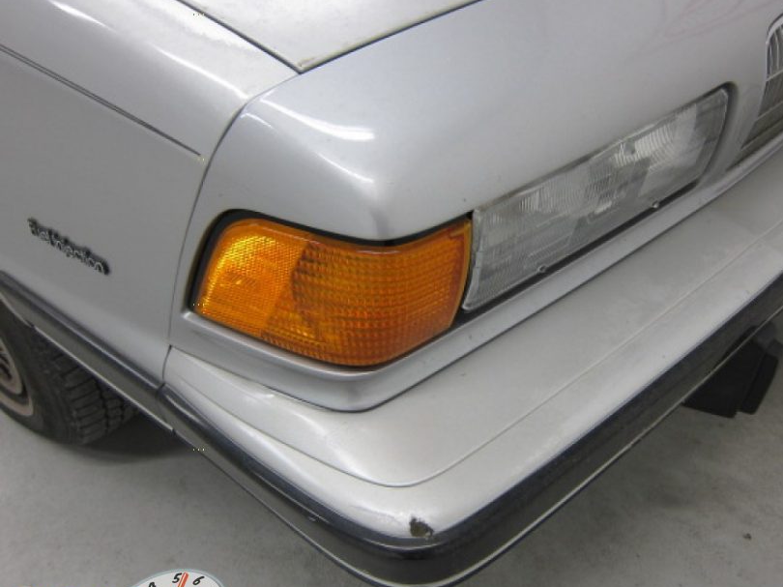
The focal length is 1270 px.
Question: Compute the depth of the fuel injection badge at (68, 247) in camera coordinates. (Unit: feet) Answer in a sentence.
Answer: I'd estimate 4.1 ft.

